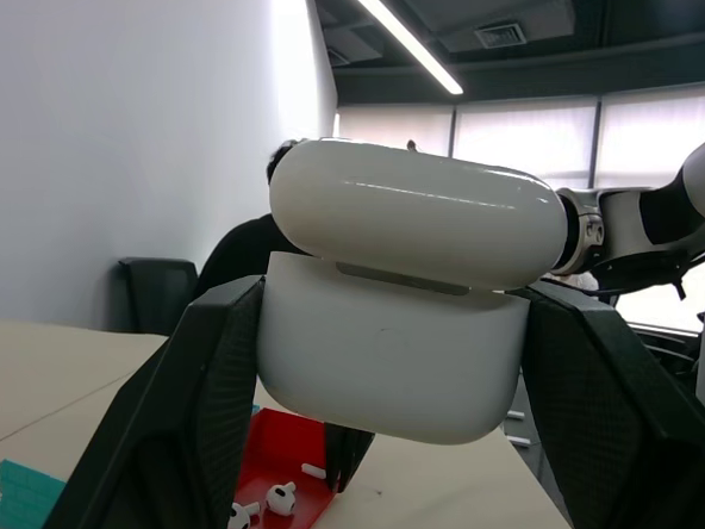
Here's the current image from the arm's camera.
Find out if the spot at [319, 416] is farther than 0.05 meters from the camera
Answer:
yes
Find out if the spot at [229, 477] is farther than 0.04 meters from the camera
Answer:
yes
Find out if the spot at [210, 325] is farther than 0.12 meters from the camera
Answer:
no
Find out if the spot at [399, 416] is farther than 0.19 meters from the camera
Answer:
no
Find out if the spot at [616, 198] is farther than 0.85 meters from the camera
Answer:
no
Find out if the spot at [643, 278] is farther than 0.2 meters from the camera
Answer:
yes
